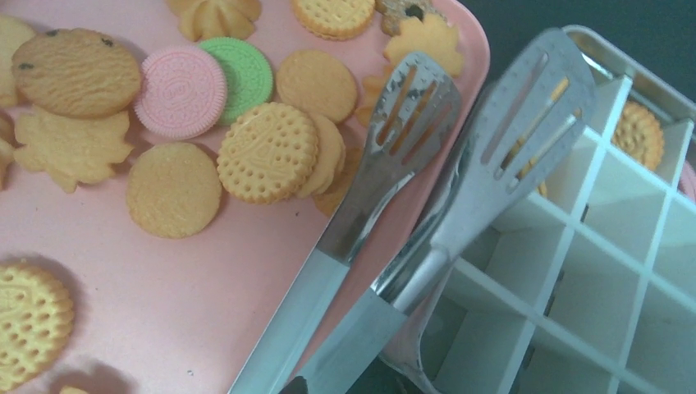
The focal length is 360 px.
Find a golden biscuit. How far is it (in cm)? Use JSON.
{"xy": [73, 148], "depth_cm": 14.5}
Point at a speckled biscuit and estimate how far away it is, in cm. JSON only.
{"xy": [75, 70], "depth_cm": 14.3}
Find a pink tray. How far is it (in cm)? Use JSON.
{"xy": [177, 299], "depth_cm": 15.5}
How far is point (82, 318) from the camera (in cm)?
14.5
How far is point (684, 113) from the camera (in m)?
0.18
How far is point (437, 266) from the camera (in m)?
0.12
